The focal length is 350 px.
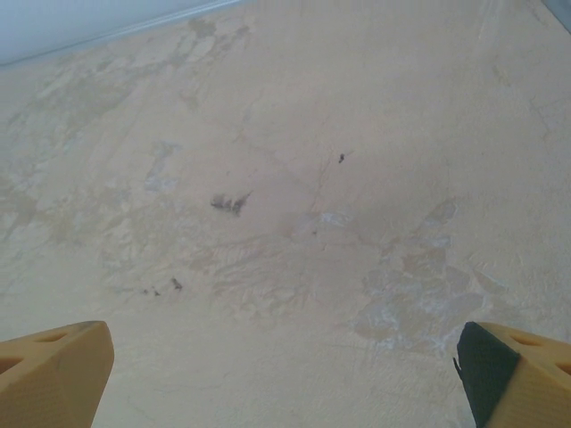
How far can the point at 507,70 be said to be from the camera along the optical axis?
29.9 centimetres

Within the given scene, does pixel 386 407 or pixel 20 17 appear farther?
pixel 20 17

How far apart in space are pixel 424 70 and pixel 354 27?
9.4 centimetres

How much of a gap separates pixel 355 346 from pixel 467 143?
178 millimetres

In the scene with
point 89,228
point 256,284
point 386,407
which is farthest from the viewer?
point 89,228

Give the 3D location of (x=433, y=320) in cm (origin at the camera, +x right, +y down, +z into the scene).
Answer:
(9.4, 6.8, 22.0)

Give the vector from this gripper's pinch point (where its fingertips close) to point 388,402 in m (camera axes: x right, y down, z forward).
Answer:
(0.061, 0.078, 0.110)

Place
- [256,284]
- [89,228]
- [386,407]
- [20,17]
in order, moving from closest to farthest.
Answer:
[386,407] < [256,284] < [89,228] < [20,17]

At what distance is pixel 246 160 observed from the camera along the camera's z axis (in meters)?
0.31

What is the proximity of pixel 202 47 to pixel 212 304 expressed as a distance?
11.36 inches

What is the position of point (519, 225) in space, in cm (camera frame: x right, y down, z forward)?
(16.1, 0.9, 23.7)

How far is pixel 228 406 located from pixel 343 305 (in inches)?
3.80

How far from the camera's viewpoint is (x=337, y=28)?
0.36 meters

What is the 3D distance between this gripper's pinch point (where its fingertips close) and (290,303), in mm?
151

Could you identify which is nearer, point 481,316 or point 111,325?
point 481,316

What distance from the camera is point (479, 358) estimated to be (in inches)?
3.34

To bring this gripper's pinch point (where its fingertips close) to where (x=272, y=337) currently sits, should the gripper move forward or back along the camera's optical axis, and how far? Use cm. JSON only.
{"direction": "forward", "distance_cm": 13.9}

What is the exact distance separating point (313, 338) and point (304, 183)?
0.391 feet

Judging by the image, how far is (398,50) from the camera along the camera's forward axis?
334 millimetres

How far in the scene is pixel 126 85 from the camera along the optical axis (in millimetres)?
385

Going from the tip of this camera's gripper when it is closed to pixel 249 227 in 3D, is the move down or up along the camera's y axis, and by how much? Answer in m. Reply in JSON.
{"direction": "up", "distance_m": 0.021}

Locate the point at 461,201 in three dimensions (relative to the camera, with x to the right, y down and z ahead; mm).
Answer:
(129, -7, 252)

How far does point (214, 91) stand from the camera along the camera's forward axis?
1.160ft

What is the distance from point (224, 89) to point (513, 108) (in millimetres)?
258

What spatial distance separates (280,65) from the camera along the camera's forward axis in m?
0.35

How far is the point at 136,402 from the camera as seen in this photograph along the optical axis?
230mm
